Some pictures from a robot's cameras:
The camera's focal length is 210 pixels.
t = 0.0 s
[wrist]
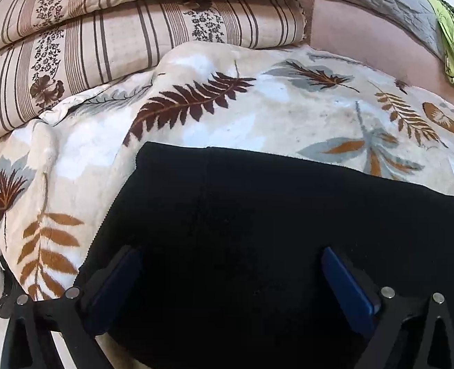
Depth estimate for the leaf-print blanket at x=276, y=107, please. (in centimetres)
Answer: The distance from the camera to the leaf-print blanket at x=276, y=107 is 21.7cm.
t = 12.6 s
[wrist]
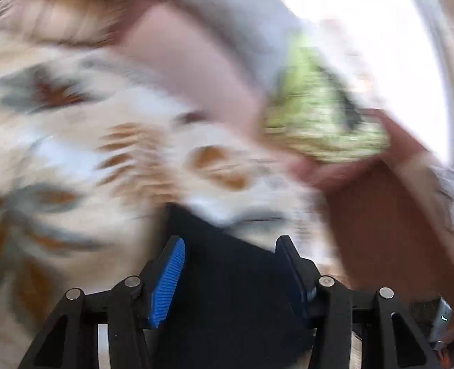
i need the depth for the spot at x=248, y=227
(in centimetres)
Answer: The spot at x=248, y=227 sits 35.6cm from the camera.
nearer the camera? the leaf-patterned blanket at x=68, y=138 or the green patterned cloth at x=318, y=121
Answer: Out of the leaf-patterned blanket at x=68, y=138 and the green patterned cloth at x=318, y=121, closest to the camera is the leaf-patterned blanket.
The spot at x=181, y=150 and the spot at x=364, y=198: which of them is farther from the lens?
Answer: When the spot at x=181, y=150 and the spot at x=364, y=198 are compared by camera distance, the farther is the spot at x=364, y=198.
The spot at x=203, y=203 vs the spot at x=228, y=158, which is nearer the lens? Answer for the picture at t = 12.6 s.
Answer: Comparing how far the spot at x=203, y=203 and the spot at x=228, y=158 are from the camera, the nearer is the spot at x=203, y=203.
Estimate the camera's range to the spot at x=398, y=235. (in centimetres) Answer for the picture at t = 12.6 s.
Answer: In camera coordinates, the spot at x=398, y=235 has a depth of 51.6cm.
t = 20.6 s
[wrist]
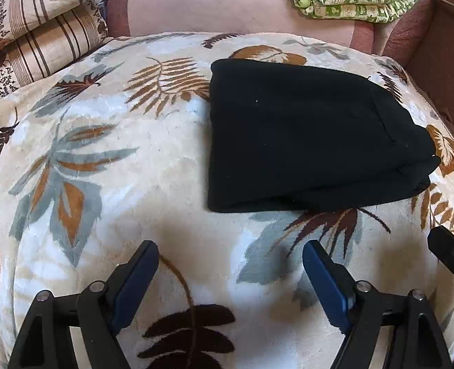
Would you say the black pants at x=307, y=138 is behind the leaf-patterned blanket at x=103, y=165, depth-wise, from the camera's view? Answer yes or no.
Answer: no
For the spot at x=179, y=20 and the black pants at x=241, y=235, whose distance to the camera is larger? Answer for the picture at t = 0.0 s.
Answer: Between the spot at x=179, y=20 and the black pants at x=241, y=235, the object deeper in the scene is the spot at x=179, y=20.
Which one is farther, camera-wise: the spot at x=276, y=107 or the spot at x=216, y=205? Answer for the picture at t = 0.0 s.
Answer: Ranking the spot at x=276, y=107 and the spot at x=216, y=205 by depth, the farther comes out as the spot at x=276, y=107.
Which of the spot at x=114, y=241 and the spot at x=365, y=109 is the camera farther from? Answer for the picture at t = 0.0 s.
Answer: Depth comparison of the spot at x=114, y=241 and the spot at x=365, y=109: the farther is the spot at x=365, y=109.
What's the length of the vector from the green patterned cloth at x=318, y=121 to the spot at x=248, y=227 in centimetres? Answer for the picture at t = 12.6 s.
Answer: Measured point to point, the green patterned cloth at x=318, y=121 and the spot at x=248, y=227 are 37.7cm apart.
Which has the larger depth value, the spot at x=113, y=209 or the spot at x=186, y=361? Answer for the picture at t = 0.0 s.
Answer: Comparing how far the spot at x=113, y=209 and the spot at x=186, y=361 are from the camera, the farther is the spot at x=113, y=209.
